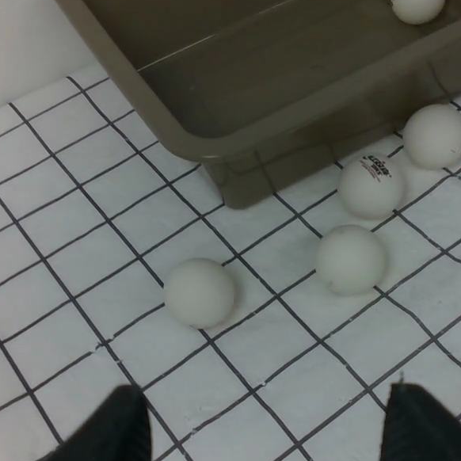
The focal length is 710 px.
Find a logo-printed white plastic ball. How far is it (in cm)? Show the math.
Pixel: (371, 183)
Edge pixels: (338, 186), (405, 186)
Size in pixels = 405 - 338 = 67 px
Actual size ~ 4.0 cm
Distance from the camera = focal length * actual size / size in pixels = 710 * 4.0 / 67 = 42.4 cm
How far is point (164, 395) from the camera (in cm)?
39.0
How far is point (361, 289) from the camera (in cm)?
40.1
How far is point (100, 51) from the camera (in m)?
0.43
